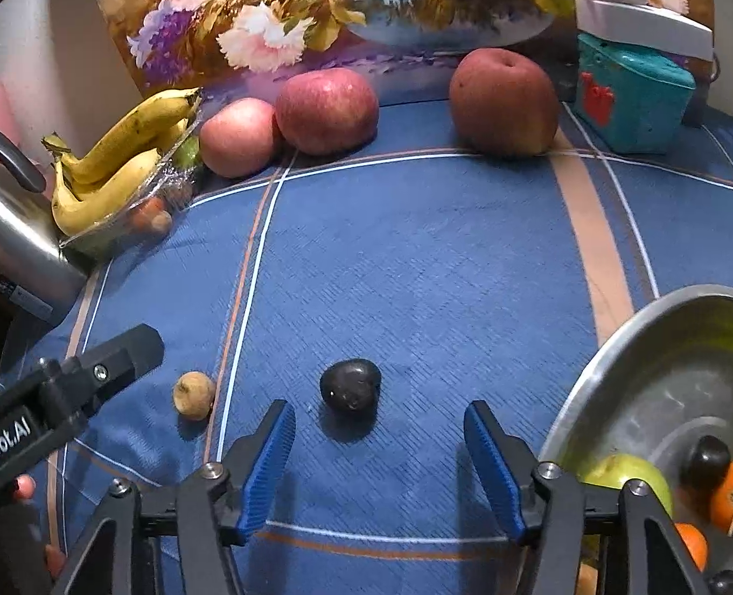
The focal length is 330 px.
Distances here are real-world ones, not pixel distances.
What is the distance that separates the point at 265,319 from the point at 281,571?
0.454 ft

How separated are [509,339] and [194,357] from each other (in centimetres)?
18.1

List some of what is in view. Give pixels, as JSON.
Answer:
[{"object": "teal box", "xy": [632, 97]}, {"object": "dark fruit", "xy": [707, 460]}]

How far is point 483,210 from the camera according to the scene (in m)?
0.180

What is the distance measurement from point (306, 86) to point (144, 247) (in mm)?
203

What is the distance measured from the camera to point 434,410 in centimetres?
13.8

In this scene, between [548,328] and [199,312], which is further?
[199,312]

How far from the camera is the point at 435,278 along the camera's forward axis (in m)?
0.168

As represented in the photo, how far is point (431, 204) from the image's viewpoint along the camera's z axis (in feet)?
0.626

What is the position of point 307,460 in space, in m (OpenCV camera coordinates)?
(-0.028, 0.076, 0.141)

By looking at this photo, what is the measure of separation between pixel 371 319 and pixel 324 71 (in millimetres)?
194

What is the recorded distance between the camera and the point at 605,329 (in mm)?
132

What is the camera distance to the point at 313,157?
0.802ft

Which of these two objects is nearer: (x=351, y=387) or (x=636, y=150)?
(x=351, y=387)

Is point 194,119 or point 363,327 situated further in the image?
point 194,119

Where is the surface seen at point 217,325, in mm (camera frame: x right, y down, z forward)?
(-93, 16, 191)

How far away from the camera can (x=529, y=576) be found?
0.039 m

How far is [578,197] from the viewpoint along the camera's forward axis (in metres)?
0.169
